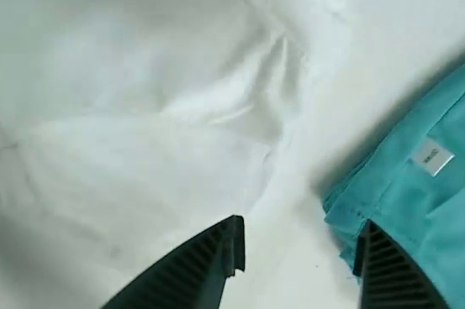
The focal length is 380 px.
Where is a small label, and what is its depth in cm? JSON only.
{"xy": [431, 157], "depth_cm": 18.5}
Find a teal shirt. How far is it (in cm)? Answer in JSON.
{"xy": [442, 191], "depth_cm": 19.2}
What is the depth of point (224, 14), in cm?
17.9
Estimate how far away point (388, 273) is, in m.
0.10
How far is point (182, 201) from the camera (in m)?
0.22
